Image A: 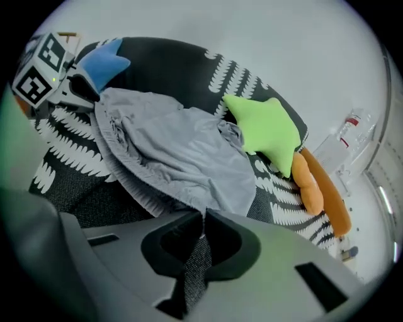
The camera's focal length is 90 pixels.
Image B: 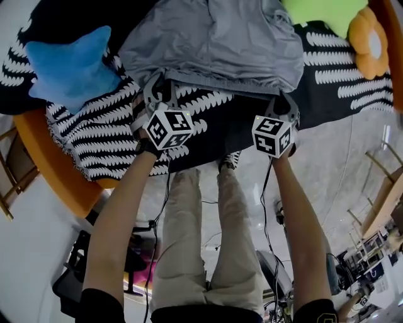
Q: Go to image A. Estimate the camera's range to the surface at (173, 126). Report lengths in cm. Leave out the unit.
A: 22.5
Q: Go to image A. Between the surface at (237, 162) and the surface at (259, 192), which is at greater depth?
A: surface at (237, 162)
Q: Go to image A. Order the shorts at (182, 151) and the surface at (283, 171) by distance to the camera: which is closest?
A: shorts at (182, 151)
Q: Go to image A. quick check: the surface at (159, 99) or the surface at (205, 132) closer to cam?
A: surface at (205, 132)
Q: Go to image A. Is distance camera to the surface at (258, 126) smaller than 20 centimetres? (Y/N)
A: N
